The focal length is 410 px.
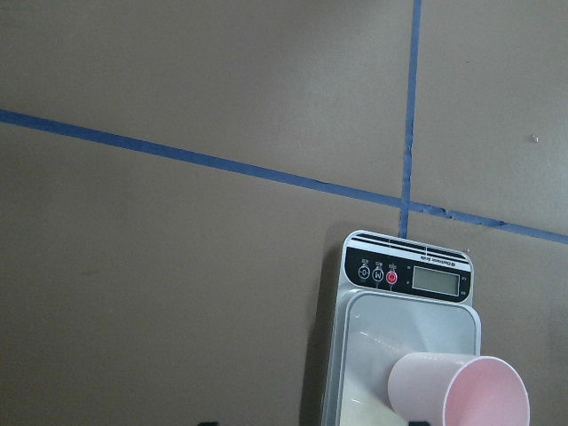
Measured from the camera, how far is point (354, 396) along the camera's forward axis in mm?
345

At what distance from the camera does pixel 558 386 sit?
461mm

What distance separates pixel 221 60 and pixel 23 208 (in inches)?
8.11

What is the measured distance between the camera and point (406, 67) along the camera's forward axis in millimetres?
450

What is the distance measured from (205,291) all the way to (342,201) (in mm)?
154

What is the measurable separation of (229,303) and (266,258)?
0.05m

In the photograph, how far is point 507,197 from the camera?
473 millimetres

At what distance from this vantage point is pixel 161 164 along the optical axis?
0.35 meters

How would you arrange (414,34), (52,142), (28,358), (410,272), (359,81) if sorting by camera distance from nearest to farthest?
1. (28,358)
2. (52,142)
3. (410,272)
4. (359,81)
5. (414,34)

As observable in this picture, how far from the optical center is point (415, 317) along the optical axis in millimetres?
375

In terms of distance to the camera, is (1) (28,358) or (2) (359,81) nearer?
(1) (28,358)

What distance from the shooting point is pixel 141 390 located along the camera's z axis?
319 mm

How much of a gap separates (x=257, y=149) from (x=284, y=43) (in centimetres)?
11.3

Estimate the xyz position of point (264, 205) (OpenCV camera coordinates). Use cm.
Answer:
(-1.8, -0.9, 37.3)

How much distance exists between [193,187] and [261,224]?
0.07 metres

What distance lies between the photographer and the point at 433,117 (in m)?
0.45

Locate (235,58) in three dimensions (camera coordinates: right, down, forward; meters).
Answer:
(-0.045, -0.146, 0.383)

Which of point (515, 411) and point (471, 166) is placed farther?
point (471, 166)

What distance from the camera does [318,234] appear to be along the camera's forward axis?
387 millimetres

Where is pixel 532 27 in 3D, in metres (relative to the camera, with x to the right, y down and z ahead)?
(0.320, -0.242, 0.528)

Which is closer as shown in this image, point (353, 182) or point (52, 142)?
point (52, 142)

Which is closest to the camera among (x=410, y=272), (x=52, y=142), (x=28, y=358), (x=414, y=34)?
(x=28, y=358)

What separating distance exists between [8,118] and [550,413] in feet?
1.97
